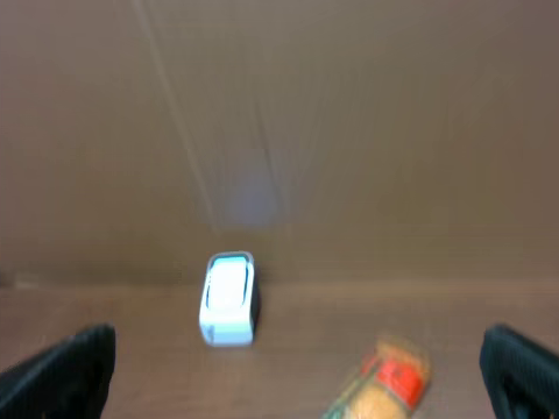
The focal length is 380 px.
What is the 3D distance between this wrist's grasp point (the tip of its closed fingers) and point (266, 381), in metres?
0.539

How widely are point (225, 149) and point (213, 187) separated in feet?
0.280

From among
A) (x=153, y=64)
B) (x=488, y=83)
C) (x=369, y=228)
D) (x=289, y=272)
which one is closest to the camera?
(x=488, y=83)

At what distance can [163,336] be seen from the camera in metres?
0.711

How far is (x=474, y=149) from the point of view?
0.556 meters

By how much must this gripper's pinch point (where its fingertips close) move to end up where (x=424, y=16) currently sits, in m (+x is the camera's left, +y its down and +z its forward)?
(-0.185, -0.286, 0.386)

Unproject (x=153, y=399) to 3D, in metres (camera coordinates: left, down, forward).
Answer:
(0.197, 0.298, 0.597)

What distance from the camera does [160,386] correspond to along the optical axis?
61.6 centimetres

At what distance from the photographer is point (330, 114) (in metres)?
0.583

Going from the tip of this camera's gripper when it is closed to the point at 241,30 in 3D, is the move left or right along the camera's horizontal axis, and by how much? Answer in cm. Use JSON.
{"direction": "left", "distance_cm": 5.8}

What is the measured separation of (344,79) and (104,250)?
0.647 meters

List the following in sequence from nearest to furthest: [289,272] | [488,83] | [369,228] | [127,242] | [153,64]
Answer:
[488,83], [153,64], [369,228], [289,272], [127,242]

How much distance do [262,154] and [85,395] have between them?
57.8 cm

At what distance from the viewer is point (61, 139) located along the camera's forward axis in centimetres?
72.9

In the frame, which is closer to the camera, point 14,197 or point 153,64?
point 153,64

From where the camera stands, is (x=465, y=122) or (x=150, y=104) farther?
(x=150, y=104)

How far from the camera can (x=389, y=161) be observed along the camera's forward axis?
0.599 metres

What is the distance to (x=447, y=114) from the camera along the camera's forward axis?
0.539 metres

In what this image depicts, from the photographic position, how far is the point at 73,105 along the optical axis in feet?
2.239

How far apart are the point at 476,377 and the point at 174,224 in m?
0.591

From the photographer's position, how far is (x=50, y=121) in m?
0.713

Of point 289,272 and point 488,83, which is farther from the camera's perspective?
point 289,272

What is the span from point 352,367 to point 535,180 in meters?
0.399

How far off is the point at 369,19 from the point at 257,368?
54.2cm

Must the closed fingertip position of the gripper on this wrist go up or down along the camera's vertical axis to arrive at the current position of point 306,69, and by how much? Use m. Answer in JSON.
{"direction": "up", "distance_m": 0.241}

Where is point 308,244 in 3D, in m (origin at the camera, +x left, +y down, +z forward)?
(-0.056, 0.068, 0.727)

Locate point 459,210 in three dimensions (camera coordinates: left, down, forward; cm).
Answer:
(-29.9, 0.1, 61.3)
